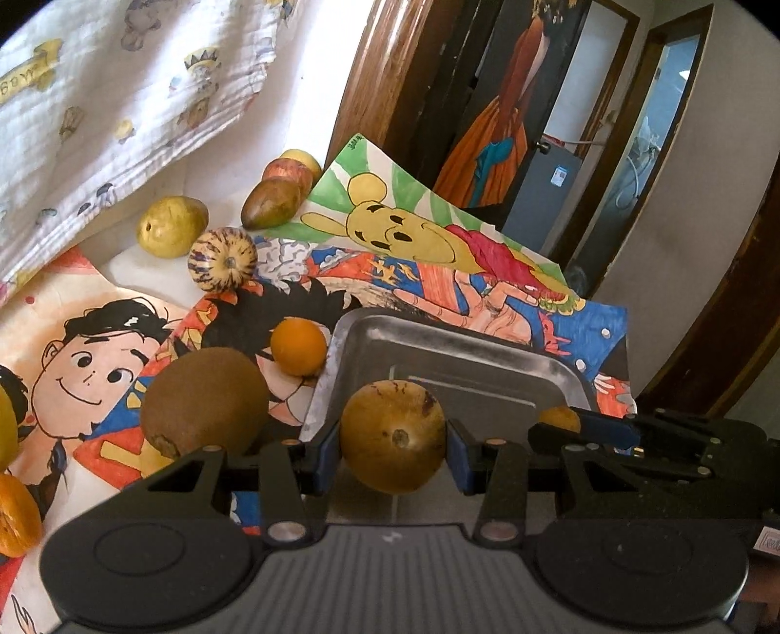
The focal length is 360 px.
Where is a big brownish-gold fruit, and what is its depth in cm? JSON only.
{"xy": [391, 434], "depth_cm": 12.7}
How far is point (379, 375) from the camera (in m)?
0.23
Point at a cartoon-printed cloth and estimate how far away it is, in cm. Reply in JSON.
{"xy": [134, 113], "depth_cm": 17.4}
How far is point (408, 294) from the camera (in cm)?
30.9
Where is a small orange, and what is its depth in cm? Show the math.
Position in the image: (299, 348)
Opposite edges: (298, 317), (298, 376)
Apparent size = 376 - 317 = 59 px
Actual size: about 3.5 cm
Distance = focal length * actual size / apparent size = 360 * 3.5 / 59 = 21.4 cm
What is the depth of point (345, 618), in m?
0.04
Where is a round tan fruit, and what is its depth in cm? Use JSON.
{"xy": [169, 227], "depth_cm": 23.6}
